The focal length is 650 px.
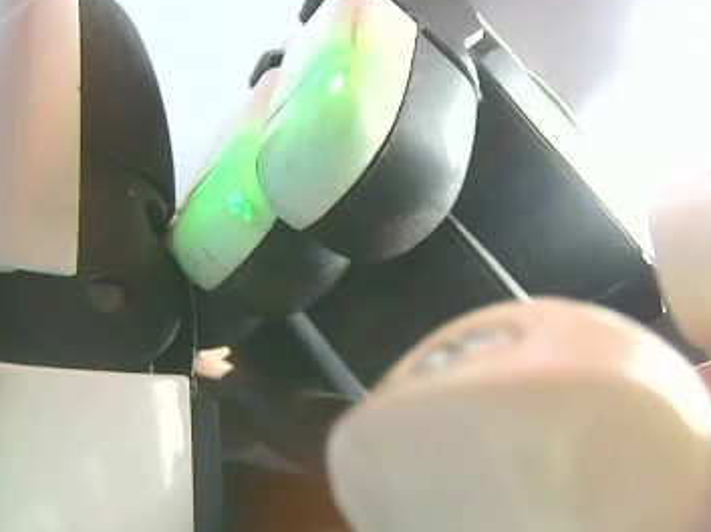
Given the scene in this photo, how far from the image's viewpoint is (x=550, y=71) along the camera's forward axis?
15.46 inches

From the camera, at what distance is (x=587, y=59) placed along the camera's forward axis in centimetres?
37.2

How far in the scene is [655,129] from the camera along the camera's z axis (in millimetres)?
367

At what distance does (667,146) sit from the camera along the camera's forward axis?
36.8cm

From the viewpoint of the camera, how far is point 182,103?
355mm
